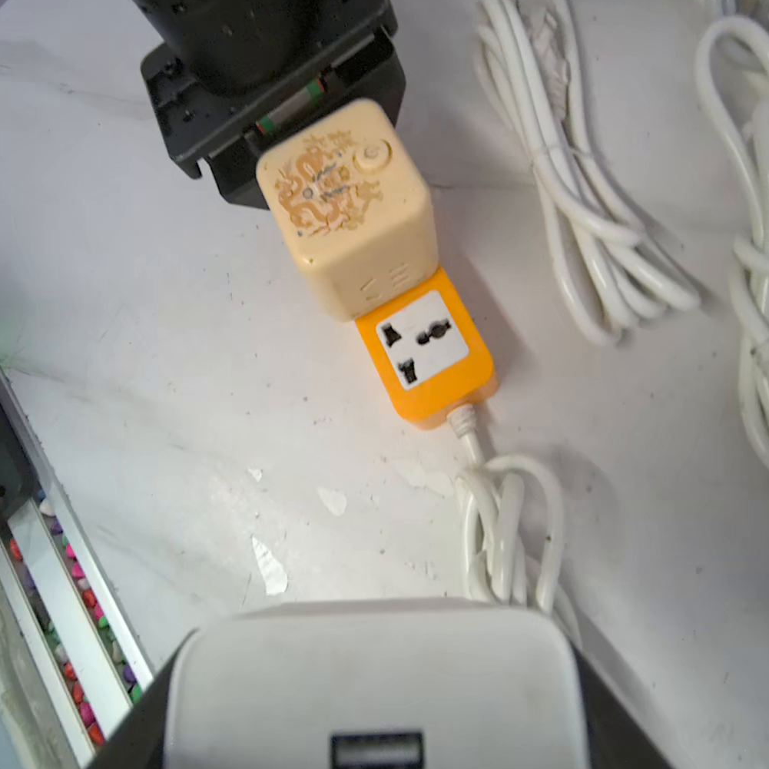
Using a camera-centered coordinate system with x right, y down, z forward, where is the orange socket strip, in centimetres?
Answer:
(2.5, -0.3, 23.0)
